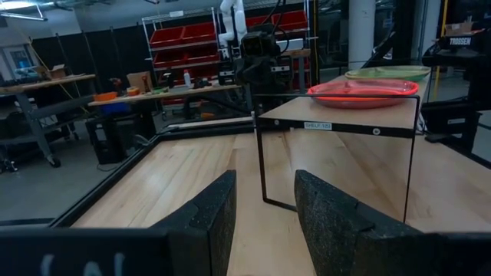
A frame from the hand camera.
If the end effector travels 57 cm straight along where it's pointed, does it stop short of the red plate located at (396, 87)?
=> No
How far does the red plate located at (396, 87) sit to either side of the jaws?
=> Around 21.9 cm right.
